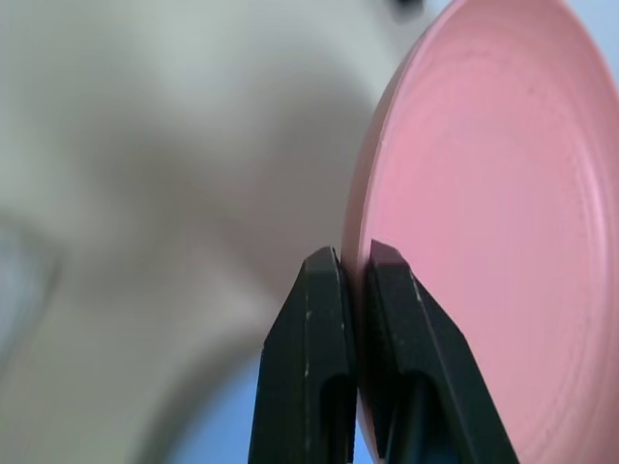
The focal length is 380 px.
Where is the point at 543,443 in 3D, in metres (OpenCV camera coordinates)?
(0.102, 0.090, 0.161)

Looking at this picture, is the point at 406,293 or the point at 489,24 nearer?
the point at 406,293

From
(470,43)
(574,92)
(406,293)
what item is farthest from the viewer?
(574,92)

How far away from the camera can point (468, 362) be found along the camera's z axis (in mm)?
63

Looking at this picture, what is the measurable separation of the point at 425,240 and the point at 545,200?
3.66 inches

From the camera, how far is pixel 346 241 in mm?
85

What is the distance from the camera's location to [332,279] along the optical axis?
76 mm

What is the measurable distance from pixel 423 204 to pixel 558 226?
0.10 meters

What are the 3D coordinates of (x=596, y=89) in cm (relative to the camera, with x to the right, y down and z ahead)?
(14.2, -6.9, 18.4)

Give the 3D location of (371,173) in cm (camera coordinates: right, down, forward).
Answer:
(1.4, -1.2, 8.0)

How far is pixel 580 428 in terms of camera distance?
0.575 ft

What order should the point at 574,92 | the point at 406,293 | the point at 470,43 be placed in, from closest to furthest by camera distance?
1. the point at 406,293
2. the point at 470,43
3. the point at 574,92

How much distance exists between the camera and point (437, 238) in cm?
13.4

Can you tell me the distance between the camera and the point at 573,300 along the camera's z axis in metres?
0.19

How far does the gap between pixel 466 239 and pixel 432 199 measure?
0.081ft

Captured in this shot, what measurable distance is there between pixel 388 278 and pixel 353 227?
0.01m

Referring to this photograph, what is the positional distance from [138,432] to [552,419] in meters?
0.18

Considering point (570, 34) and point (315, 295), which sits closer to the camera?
point (315, 295)

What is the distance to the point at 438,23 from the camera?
111mm

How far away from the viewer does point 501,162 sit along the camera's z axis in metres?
0.16

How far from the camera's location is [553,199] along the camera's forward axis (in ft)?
0.61

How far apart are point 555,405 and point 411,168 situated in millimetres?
137

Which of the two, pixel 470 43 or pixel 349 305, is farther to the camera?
pixel 470 43
